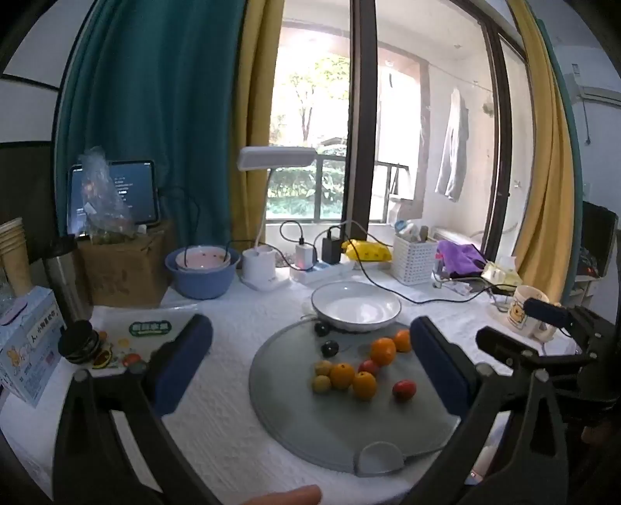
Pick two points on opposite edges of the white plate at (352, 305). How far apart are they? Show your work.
True span ≈ 17.2 cm
Opposite edges: (312, 305), (401, 307)
Span in pixels = √((401 − 312)² + (307 − 305)²) = 89 px
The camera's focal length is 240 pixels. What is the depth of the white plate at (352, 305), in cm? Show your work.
Depth = focal length × true span ÷ span in pixels = 240 × 17.2 ÷ 89 = 46.4 cm
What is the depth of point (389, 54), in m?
1.239
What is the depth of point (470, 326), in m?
0.393
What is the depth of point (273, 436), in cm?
20.4
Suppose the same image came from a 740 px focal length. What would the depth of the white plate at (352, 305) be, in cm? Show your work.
Depth = focal length × true span ÷ span in pixels = 740 × 17.2 ÷ 89 = 143.0 cm
